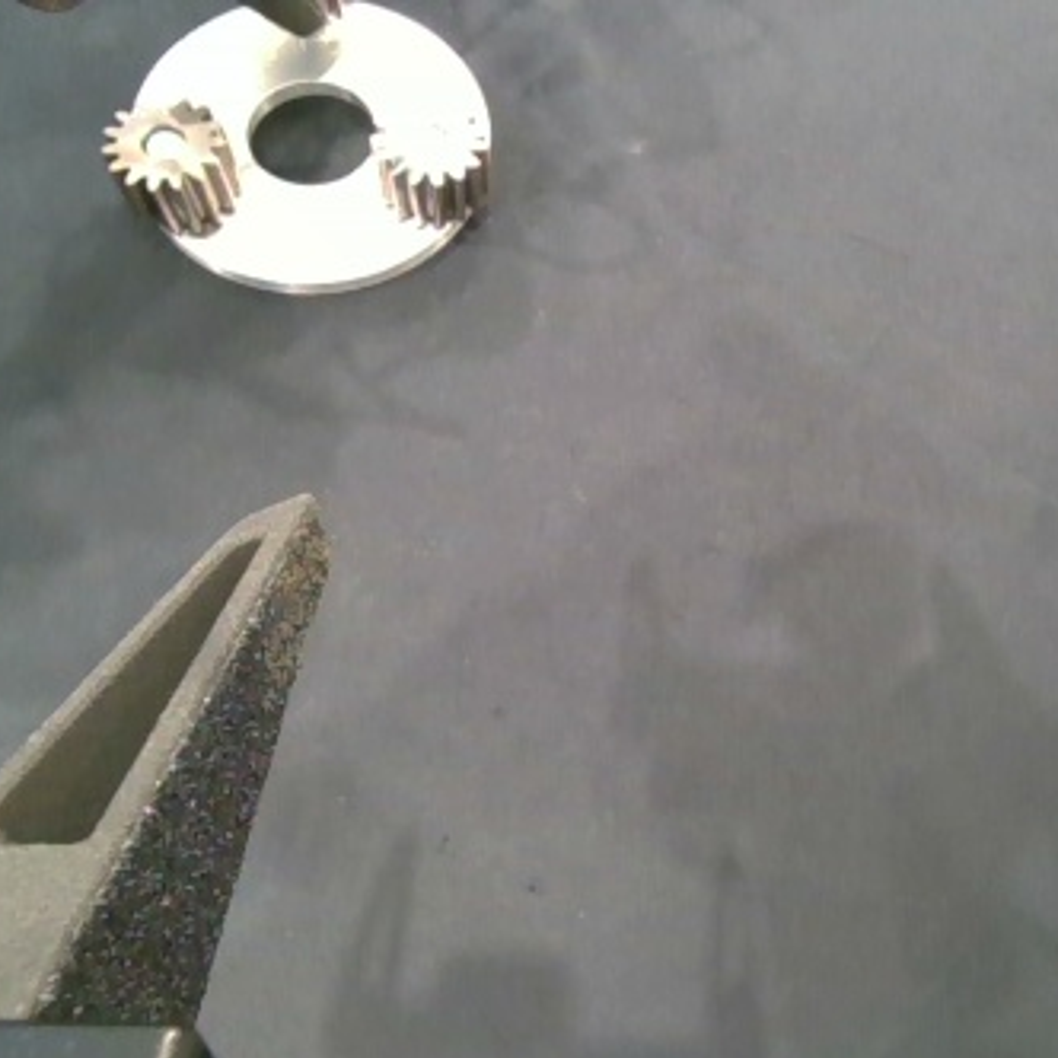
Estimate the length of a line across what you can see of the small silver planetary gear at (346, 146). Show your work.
Actual size ≈ 13.8 cm
Endpoints: (109, 146), (489, 146)
Size in the image = 489 - 109 = 380 px
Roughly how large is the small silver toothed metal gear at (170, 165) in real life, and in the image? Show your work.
Actual size ≈ 4.4 cm
Endpoints: (162, 109), (181, 234)
Size in the image = √((181 - 162)² + (234 - 109)²) = 126 px
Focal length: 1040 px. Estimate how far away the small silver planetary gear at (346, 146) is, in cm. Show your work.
Depth = focal length · actual size / size in the image = 1040 · 13.8 / 380 = 37.8 cm
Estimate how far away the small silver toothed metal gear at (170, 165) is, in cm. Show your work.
Depth = focal length · actual size / size in the image = 1040 · 4.4 / 126 = 36.3 cm
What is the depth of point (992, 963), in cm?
33.3
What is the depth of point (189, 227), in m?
0.387
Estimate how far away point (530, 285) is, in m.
0.400
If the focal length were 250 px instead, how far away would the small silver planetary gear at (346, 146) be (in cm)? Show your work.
Depth = focal length · actual size / size in the image = 250 · 13.8 / 380 = 9.1 cm
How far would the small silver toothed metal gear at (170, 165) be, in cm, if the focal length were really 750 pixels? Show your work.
Depth = focal length · actual size / size in the image = 750 · 4.4 / 126 = 26.2 cm
